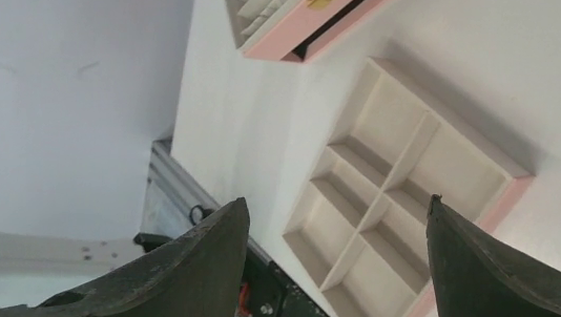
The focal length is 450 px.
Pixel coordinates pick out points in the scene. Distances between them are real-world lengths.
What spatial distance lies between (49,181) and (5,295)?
1.270ft

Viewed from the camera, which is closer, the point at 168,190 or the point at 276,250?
the point at 276,250

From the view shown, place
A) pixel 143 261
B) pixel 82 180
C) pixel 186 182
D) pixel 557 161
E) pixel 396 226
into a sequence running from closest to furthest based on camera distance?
pixel 143 261 < pixel 557 161 < pixel 396 226 < pixel 186 182 < pixel 82 180

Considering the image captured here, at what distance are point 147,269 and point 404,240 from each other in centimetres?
32.3

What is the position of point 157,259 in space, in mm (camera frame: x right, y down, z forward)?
(-25, 21, 98)

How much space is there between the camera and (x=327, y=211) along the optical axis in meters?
0.464

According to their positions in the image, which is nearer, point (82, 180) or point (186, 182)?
point (186, 182)

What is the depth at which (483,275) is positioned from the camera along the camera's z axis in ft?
0.282

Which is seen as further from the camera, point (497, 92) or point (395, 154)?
point (395, 154)

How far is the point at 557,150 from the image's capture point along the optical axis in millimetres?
281

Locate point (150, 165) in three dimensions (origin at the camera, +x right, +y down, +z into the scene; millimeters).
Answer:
(-223, 12, 831)

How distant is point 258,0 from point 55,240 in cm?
29.1

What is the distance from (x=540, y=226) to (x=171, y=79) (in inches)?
25.13

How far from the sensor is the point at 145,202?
86.4cm

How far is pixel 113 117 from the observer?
30.15 inches

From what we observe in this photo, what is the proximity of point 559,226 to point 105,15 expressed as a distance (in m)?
0.646

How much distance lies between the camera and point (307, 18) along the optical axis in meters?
0.394

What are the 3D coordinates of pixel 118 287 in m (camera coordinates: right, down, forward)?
(-0.028, 0.023, 0.083)

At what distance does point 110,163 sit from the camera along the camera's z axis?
80.0 cm

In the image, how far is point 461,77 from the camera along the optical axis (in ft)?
1.106

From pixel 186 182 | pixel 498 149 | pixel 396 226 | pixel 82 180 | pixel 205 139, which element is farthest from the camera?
pixel 82 180

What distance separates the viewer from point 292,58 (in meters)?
0.471
